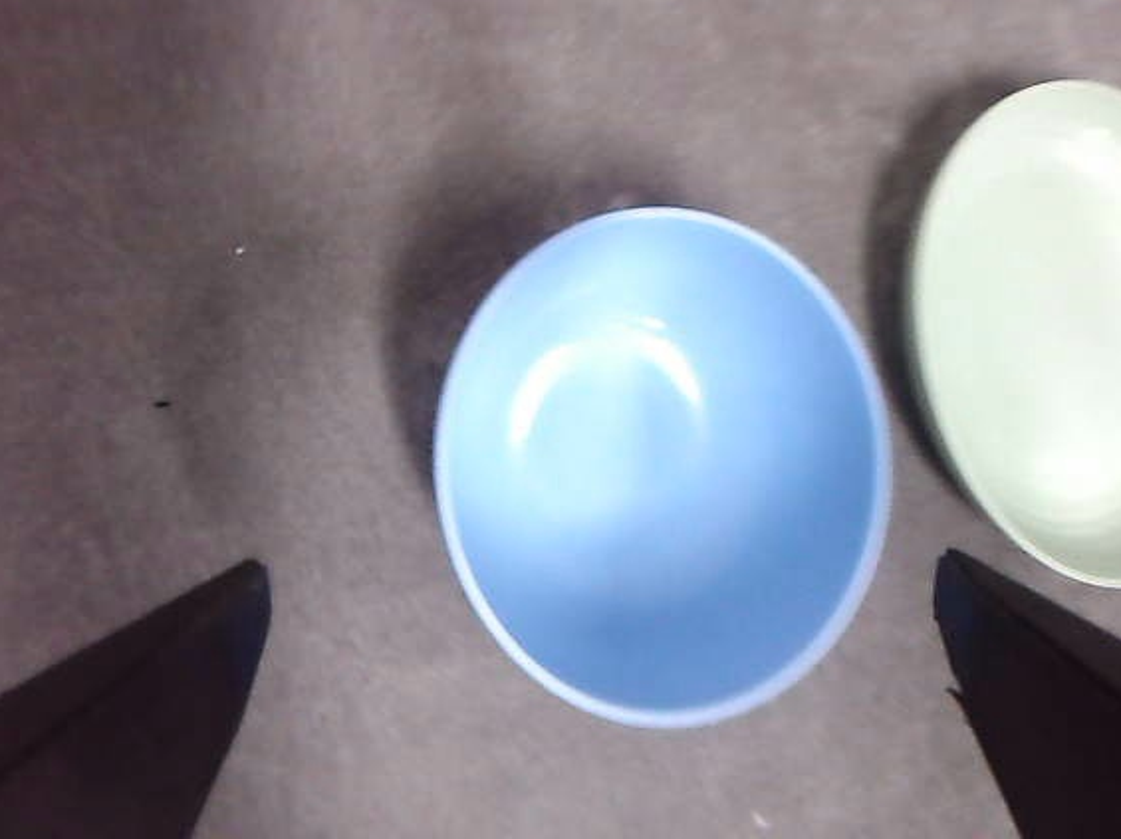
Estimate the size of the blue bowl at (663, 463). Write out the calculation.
Real size ≈ 13.8 cm
Edges: (604, 217), (722, 717)
Apparent size = √((722 − 604)² + (717 − 217)²) = 514 px
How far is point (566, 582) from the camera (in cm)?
26.6
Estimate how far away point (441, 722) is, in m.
0.264
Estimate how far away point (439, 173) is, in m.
0.280
